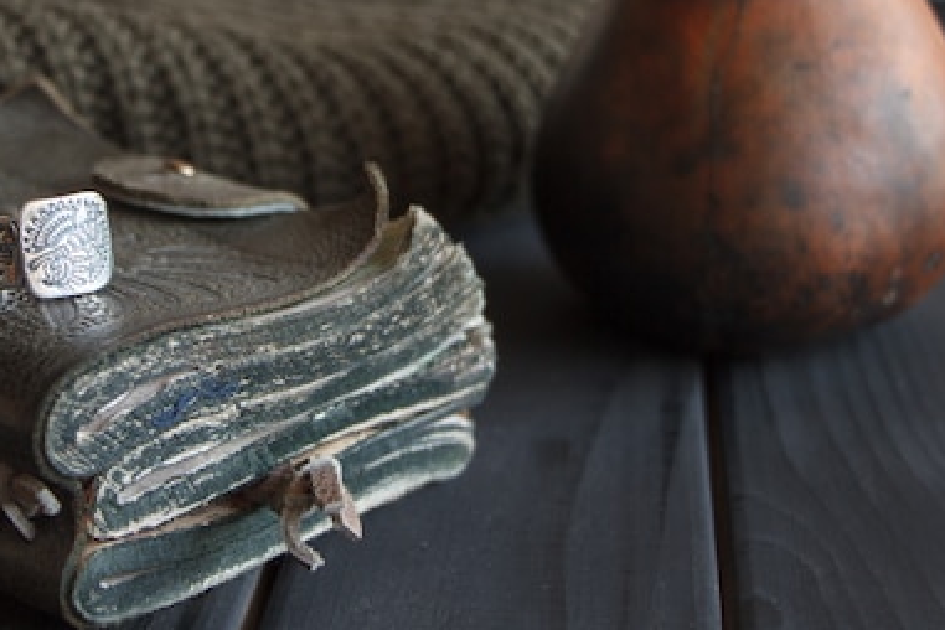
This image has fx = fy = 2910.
I'm about to grab the silver ring seen at (65, 244). How wide is it, in centimeters? Reply in plain English.
=> Maybe 2.0 cm.
How far back from the lens is the silver ring seen at (65, 244), in centimeters? Reply in plain English.
=> It's roughly 56.0 cm from the lens.
I'm wondering how far the leather strap closure seen at (184, 189) is from the silver ring seen at (65, 244). (in centimeters) Reply in plain English.
=> Best guess: 5.8 cm.
